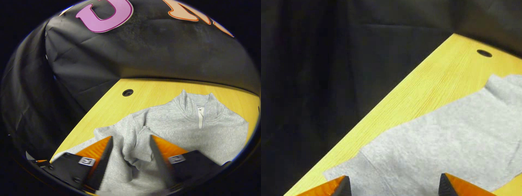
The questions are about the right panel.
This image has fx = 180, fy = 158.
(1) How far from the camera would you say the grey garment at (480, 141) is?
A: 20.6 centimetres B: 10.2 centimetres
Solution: A
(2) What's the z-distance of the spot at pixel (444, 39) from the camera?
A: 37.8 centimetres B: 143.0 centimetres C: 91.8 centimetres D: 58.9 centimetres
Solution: D
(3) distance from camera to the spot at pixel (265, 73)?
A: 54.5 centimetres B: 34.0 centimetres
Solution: B
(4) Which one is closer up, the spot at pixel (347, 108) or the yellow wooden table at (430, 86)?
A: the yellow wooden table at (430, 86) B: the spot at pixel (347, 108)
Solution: A
